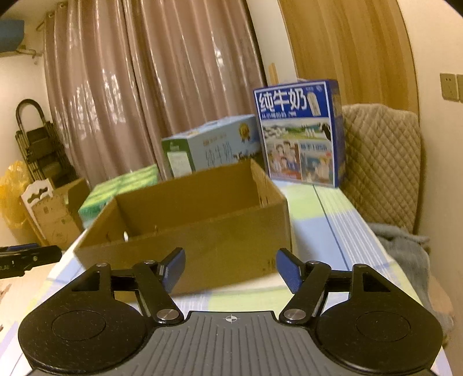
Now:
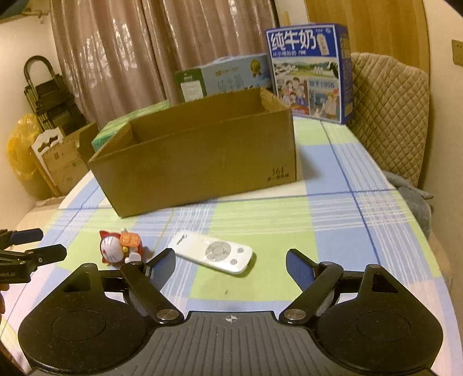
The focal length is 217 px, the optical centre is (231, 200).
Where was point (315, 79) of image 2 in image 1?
[307, 142]
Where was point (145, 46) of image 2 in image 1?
[133, 100]
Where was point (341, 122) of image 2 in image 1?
[335, 185]
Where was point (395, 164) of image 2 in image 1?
[389, 215]
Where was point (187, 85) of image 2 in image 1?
[174, 155]
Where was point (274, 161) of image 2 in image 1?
[269, 252]
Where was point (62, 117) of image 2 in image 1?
[52, 167]
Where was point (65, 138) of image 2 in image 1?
[54, 192]
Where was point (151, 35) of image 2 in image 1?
[139, 89]
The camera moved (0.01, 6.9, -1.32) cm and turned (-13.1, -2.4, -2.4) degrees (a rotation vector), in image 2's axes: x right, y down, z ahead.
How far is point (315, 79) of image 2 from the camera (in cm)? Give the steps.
Match in image 1: (307, 142)
Lens distortion: too large to triangulate
Depth by eye: about 48.7 cm
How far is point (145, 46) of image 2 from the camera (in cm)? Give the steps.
Match in image 1: (133, 100)
Lens distortion: too large to triangulate
Depth by eye: about 120.8 cm
